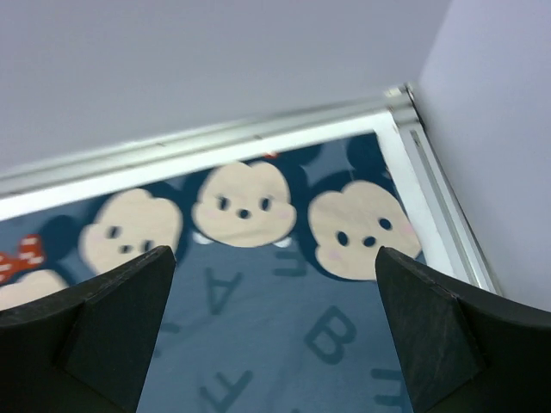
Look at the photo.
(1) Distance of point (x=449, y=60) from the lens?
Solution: 418 mm
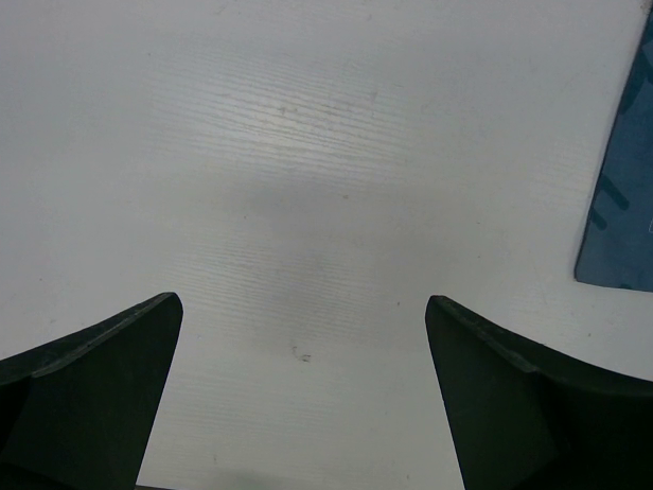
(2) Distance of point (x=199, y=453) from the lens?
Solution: 335 mm
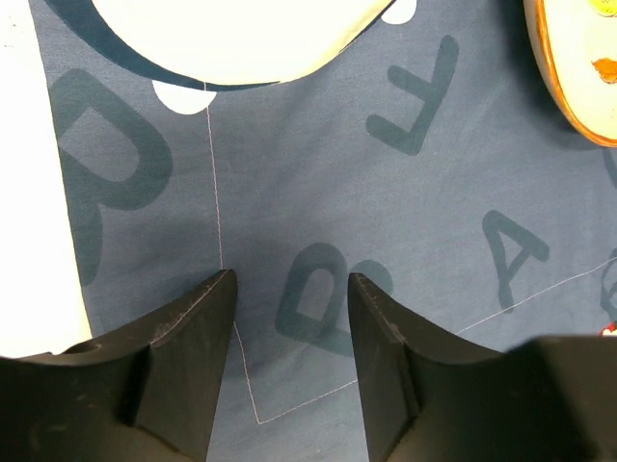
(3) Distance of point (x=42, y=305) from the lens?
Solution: 125 mm
